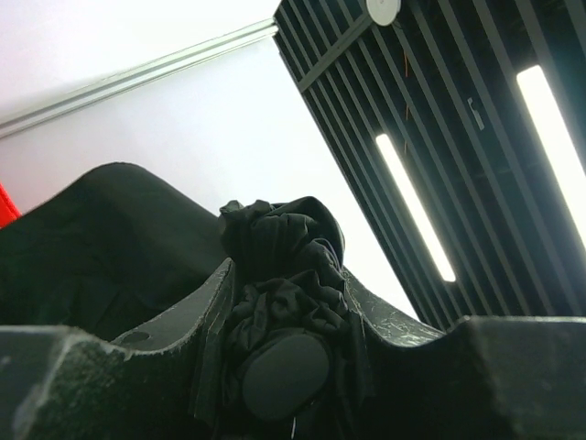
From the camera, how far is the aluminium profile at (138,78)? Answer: Roughly 769 millimeters from the viewpoint.
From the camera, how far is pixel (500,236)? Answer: Roughly 2259 millimeters from the viewpoint.
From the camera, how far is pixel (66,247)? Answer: Roughly 179 millimeters from the viewpoint.
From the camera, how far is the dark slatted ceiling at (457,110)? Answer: Roughly 2006 millimeters from the viewpoint.
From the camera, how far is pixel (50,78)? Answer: Roughly 634 millimeters from the viewpoint.
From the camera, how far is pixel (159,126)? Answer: Roughly 795 millimeters from the viewpoint.
